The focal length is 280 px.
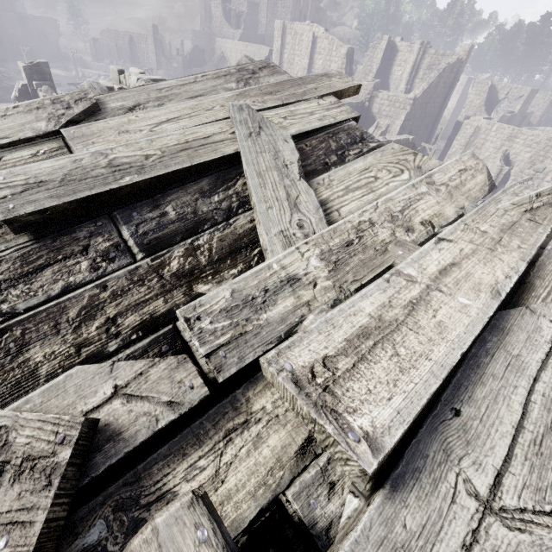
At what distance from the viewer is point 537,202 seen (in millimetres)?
2543

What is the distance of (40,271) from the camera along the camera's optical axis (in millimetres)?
1978

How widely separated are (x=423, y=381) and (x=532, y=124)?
6555 cm

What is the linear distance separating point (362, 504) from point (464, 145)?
35845 mm

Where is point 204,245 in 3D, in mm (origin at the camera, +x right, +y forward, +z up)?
(-580, 2248, 249)

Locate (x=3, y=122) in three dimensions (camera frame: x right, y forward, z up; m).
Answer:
(-2.61, 2.65, 1.47)

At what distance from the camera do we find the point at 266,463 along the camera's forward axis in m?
1.51

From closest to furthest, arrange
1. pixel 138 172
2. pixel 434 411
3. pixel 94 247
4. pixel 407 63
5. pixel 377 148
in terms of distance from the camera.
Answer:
pixel 434 411
pixel 94 247
pixel 138 172
pixel 377 148
pixel 407 63

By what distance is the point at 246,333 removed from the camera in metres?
1.73

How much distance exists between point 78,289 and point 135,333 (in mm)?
556

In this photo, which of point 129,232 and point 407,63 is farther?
point 407,63

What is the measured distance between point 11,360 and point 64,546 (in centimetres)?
104

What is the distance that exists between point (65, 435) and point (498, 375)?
6.70 feet

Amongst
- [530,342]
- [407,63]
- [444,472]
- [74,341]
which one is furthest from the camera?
[407,63]

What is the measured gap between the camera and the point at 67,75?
46.8 metres

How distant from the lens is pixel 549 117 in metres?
53.4

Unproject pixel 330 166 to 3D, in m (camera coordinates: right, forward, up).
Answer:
(0.58, 2.95, 1.16)

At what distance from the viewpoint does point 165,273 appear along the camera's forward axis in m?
2.08

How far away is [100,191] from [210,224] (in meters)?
0.88

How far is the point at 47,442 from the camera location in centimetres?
125

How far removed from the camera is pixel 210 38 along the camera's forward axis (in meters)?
55.9

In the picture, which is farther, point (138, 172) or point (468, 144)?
point (468, 144)
